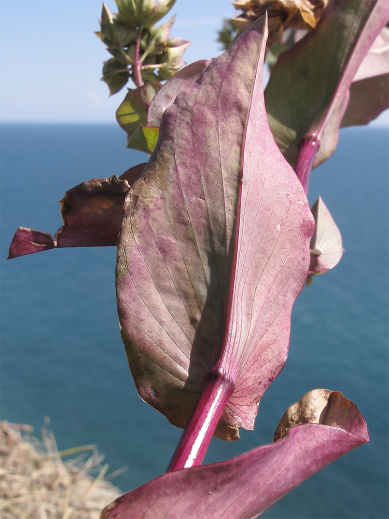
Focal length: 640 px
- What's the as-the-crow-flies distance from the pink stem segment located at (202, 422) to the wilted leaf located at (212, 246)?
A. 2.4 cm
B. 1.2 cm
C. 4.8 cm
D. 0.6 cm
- A
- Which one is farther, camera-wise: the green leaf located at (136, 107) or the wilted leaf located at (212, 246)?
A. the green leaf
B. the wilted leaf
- A
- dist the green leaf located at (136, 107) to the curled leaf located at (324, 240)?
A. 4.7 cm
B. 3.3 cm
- A
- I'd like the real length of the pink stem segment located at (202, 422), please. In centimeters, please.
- 1.4 cm.
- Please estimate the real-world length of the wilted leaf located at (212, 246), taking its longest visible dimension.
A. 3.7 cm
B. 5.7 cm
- B
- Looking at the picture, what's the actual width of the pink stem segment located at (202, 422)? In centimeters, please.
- 0.4 cm.
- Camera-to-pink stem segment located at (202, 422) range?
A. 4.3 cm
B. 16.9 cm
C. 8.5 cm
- C
